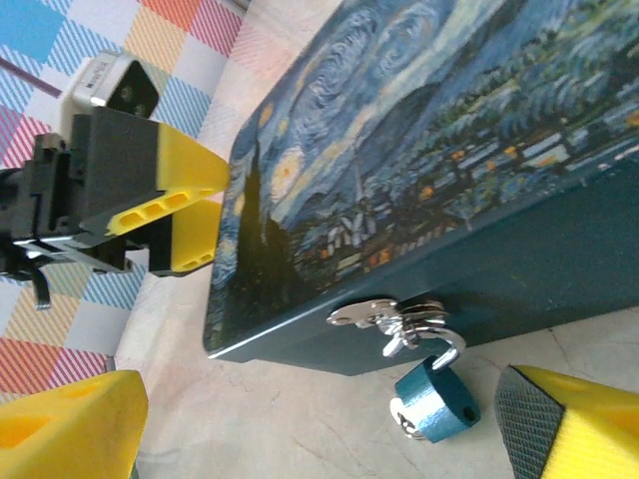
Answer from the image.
Q: Sliding a ruler held flat across the picture from its top edge downward, which of the padlock or the hasp does the ruler reach first?
A: the hasp
Q: To push the padlock off the farther of the photo's left and right edges, which side of it do I poke, right or left?
A: right
